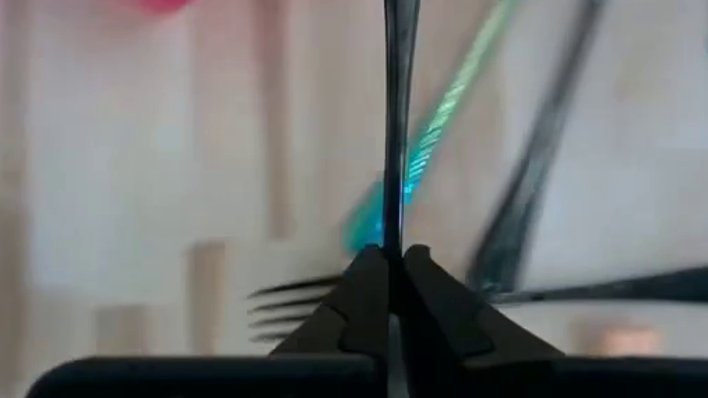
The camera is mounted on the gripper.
### Where along the depth axis is the surface at [365, 210], counting from the camera? Tell me briefly.
Close to 8in.

### how far the surface at [626, 182] from the surface at [365, 92]
Answer in a sentence.
I get 5in.

### Let me know the depth of the surface at [515, 52]. Answer in a sentence.
It's 8in away.

### Find the depth of the surface at [550, 92]. Tell me briefly.
Estimated at 8in.

